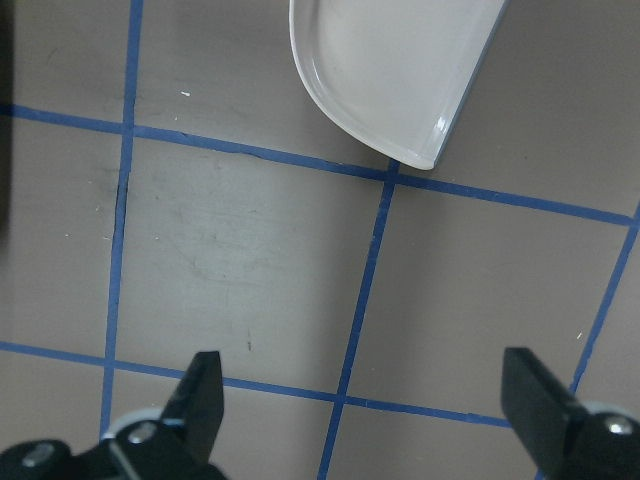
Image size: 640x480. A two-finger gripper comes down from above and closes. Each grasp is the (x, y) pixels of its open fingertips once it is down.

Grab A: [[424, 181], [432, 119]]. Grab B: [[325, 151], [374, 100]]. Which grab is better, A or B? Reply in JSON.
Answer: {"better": "B", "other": "off_balance"}

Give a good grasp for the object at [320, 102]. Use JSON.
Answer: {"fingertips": [[343, 145], [365, 113]]}

